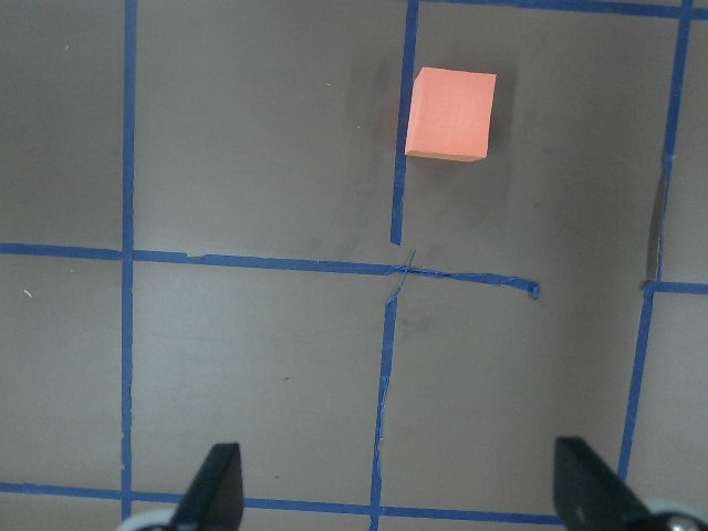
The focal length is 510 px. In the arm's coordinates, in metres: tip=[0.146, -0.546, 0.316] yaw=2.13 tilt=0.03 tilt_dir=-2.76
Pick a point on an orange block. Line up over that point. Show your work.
Orange block: at (450, 104)
Where the gripper would land: (370, 305)
Offset right in the image ≈ 0.064 m
Offset up in the image ≈ 0.164 m
Image right, in the arm's axes = (cos(yaw), sin(yaw)) = (cos(2.13), sin(2.13)) = (-0.531, 0.848)
Image up, in the arm's axes = (-sin(yaw), cos(yaw)) = (-0.848, -0.531)
Move = offset right × image right + offset up × image up = 0.064 × (-0.531, 0.848) + 0.164 × (-0.848, -0.531) = (-0.173, -0.033) m
Goal = tip + move = (0.146, -0.546) + (-0.173, -0.033) = (-0.027, -0.579) m
Distance to move = √((-0.173)² + (-0.033)²) = 0.176 m
Lined up before moving (within 0.02 m)? 0.176 ≥ 0.02, so no
